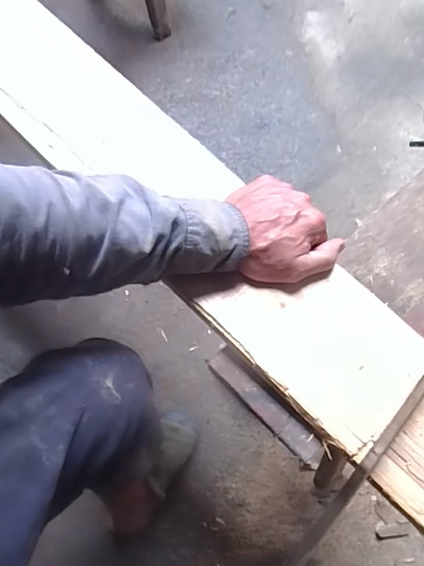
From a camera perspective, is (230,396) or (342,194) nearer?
(230,396)

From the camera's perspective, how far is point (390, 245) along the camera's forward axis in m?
0.481

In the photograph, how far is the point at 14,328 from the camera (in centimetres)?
90.0

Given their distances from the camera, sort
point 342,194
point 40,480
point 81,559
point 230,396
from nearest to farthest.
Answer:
point 40,480, point 81,559, point 230,396, point 342,194

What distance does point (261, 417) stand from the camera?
1.297 ft

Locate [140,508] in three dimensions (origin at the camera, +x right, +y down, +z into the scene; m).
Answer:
(-0.120, 0.381, 0.673)

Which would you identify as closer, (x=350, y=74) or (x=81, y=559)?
(x=81, y=559)

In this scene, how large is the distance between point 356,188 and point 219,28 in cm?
64.0

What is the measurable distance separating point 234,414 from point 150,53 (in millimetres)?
1040

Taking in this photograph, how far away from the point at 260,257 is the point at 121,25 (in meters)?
1.216

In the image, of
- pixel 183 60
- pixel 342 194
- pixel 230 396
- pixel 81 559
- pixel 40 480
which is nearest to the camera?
pixel 40 480

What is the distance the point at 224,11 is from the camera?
1.387 m

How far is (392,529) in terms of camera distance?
74.6 centimetres

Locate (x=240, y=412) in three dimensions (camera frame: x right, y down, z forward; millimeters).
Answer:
(58, 270, 851)

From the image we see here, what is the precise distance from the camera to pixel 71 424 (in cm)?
35.5

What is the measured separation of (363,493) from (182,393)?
404mm

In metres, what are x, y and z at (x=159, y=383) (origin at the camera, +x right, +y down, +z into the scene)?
(-0.111, 0.219, 0.886)

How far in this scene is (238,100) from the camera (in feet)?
4.141

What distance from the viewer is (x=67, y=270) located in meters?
0.321

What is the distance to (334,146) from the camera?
1198mm

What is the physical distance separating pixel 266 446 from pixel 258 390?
0.474m

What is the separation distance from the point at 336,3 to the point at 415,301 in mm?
1343

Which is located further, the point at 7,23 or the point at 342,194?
the point at 342,194
